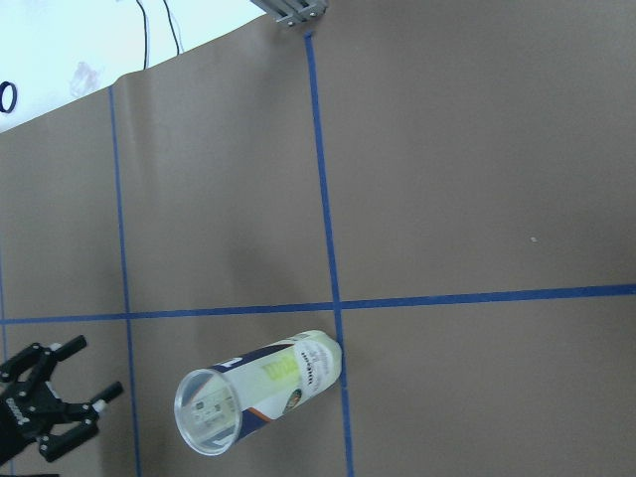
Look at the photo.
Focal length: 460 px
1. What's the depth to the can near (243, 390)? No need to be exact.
about 16 in
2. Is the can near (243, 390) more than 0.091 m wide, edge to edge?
no
